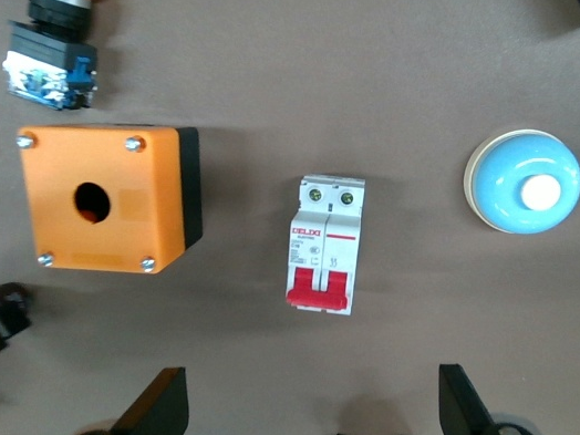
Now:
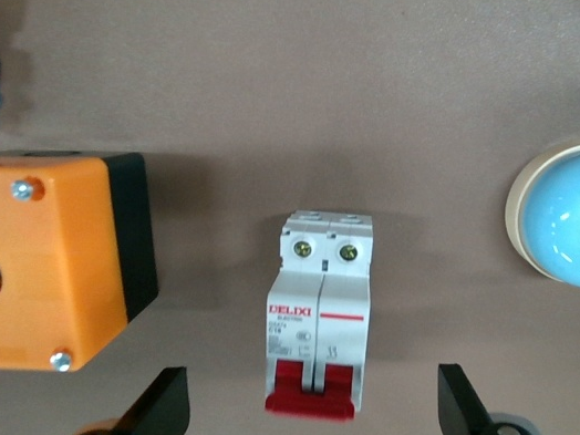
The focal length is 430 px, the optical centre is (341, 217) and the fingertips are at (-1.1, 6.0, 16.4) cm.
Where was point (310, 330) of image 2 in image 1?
[319, 246]
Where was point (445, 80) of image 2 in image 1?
[421, 80]
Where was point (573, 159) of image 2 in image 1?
[510, 140]
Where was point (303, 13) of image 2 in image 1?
[320, 29]
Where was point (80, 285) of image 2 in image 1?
[162, 213]
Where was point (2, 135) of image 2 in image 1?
[95, 111]
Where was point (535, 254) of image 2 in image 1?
[481, 207]
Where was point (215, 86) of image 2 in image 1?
[253, 80]
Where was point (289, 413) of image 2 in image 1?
[302, 301]
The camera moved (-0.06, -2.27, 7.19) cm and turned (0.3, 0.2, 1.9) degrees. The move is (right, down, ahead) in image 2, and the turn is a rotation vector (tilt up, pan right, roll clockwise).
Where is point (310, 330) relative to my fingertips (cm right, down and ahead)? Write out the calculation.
Match in image 1: (319, 246)
Lens distortion: small
Corrected for the turn = (319, 246) rotated by (-0.3, -0.2, -1.9) degrees = (318, 249)
Shift in y = 249 − 330 = -81 px
Pixels from centre = 249 − 217 = 32 px
Depth = (focal length × move down − pixels from centre × move ahead) ÷ shift = (430 × (-2.27) − 32 × 7.19) ÷ (-81) = (-976.1 − 230.08) ÷ (-81) = -1206.18 ÷ (-81) = 14.9 cm
Right of the camera = (x − centre x) × depth ÷ focal length = (310 − 341) × 14.9 ÷ 430 = -1.1 cm
Down from the camera = (y − centre y) × depth ÷ focal length = (330 − 217) × 14.9 ÷ 430 = 3.9 cm
From the fingertips = (right, down, depth) − fingertips = (-1.1, 3.9, 14.9) − (-1.1, 6.0, 16.4) = (0.0, -2.1, -1.5) cm
Between the fingers? no
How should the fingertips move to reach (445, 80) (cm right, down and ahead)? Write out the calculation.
Match in image 1: (421, 80)
Lens distortion: small
Corrected for the turn = (421, 80) rotated by (-0.3, -0.2, -1.9) degrees = (415, 80)
Shift in x = 415 − 445 = -30 px
Pixels from centre = 415 − 341 = 74 px
Depth = (focal length × move right − pixels from centre × move ahead) ÷ shift = (430 × (-0.06) − 74 × 7.19) ÷ (-30) = (-25.8 − 532.06) ÷ (-30) = -557.86 ÷ (-30) = 18.6 cm
Right of the camera = (x − centre x) × depth ÷ focal length = (445 − 341) × 18.6 ÷ 430 = 4.5 cm
Down from the camera = (y − centre y) × depth ÷ focal length = (80 − 217) × 18.6 ÷ 430 = -5.9 cm
From the fingertips = (right, down, depth) − fingertips = (4.5, -5.9, 18.6) − (-1.1, 6.0, 16.4) = (5.6, -11.9, 2.2) cm
Between the fingers? no
